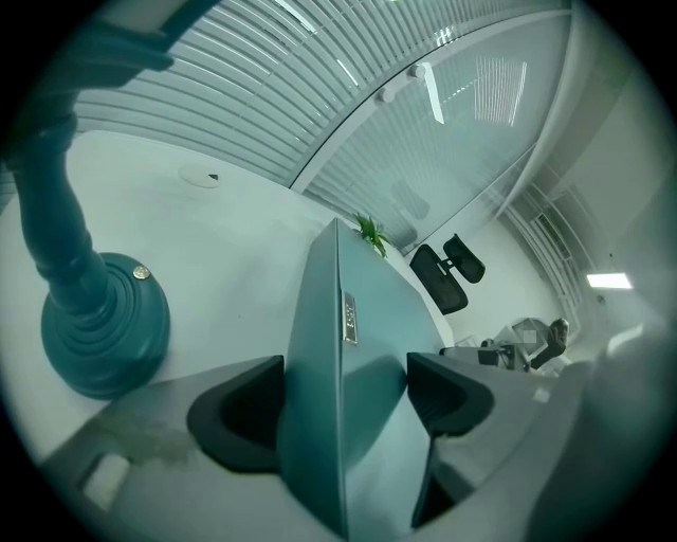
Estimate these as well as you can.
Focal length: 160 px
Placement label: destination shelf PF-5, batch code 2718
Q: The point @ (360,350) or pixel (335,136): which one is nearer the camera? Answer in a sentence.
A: The point @ (360,350) is closer.
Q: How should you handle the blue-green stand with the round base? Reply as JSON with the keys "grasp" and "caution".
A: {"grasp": "hold it around the upright post", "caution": "keep it upright and move it slowly so it doesn't tip over"}
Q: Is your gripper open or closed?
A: Open, around the blue-green object
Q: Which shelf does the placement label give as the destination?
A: PF-5
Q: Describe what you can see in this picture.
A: A fisheye view of an office shows a gripper around a blue-green box-like object on a white table, with a blue-green stand to the left, and a plant, a black office chair and a person in the background.
